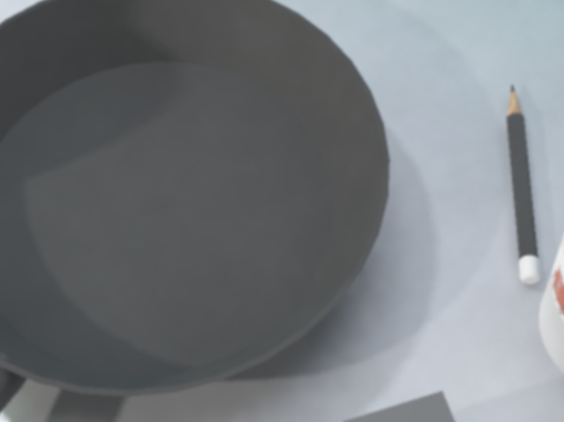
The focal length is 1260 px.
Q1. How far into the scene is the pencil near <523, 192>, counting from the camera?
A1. Close to 63.9 cm.

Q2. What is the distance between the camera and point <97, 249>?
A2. Point <97, 249> sits about 63.4 cm away.

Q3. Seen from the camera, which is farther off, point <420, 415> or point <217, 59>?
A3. Point <217, 59> is farther.

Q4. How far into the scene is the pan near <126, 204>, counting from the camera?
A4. Approximately 64.6 cm.

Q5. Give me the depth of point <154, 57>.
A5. Point <154, 57> sits about 69.1 cm away.

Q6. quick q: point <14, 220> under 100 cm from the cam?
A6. Yes

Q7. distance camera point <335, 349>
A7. It's roughly 60.8 cm from the lens.

